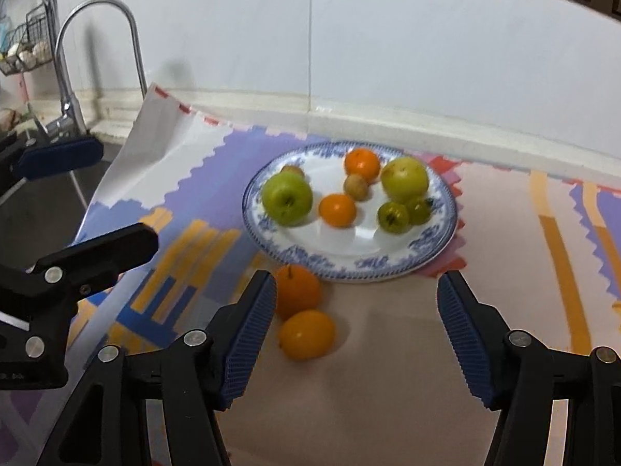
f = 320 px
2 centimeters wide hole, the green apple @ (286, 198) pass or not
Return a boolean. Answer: false
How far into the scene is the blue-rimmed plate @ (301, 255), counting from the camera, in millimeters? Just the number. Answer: 258
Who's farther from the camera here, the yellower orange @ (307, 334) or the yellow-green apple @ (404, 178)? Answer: yellow-green apple
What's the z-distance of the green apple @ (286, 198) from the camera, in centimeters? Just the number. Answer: 28
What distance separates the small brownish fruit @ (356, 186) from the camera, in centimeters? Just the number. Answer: 32
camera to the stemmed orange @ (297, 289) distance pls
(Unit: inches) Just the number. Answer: 8
